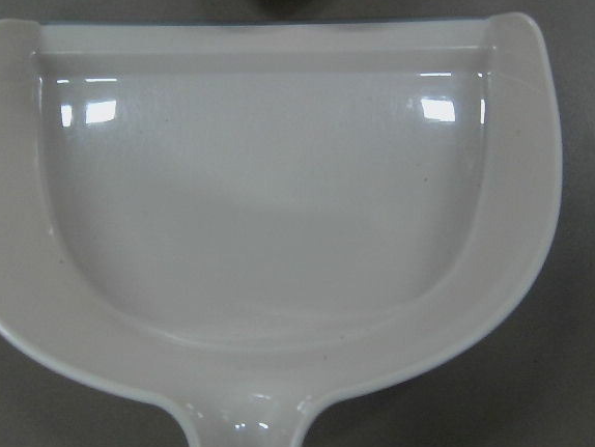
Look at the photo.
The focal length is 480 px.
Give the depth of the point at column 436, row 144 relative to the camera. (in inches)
Somewhere near 8.5in.
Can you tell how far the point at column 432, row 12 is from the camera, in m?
0.231m.
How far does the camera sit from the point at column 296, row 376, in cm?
I'd say 17.5cm.
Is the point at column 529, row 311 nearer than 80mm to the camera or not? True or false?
false
